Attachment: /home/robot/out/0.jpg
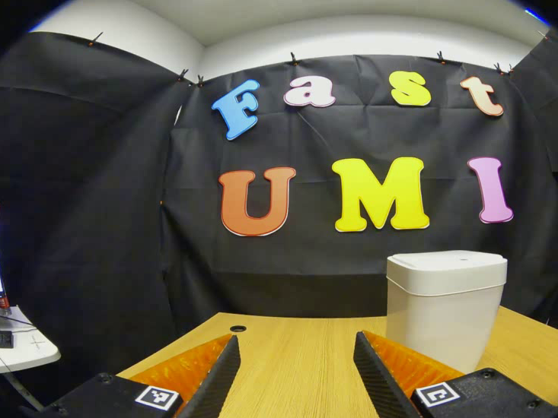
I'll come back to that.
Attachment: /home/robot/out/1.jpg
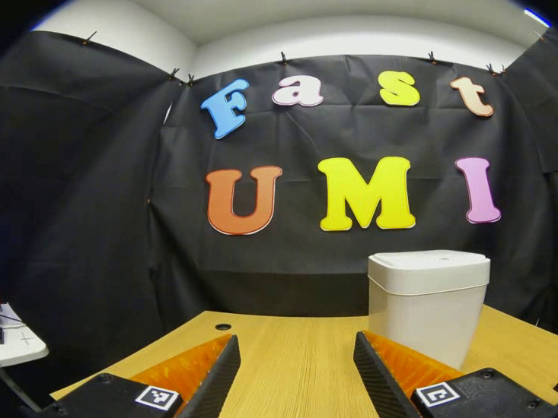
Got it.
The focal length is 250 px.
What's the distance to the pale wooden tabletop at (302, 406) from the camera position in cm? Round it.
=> 27
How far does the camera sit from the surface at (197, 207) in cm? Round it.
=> 88
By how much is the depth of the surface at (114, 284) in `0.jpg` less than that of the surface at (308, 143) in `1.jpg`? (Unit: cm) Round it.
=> 23
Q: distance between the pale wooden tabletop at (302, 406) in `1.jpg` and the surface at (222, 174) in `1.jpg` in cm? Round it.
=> 85
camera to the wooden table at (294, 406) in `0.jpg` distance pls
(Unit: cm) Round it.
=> 28
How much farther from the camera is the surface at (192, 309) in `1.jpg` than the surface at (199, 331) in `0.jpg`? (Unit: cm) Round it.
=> 21
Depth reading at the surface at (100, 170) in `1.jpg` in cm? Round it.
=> 68
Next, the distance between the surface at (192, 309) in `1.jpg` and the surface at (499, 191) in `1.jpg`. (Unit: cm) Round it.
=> 131
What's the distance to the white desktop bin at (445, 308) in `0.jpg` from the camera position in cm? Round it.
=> 26
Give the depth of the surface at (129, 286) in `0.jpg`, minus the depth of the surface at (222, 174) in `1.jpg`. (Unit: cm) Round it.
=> -20
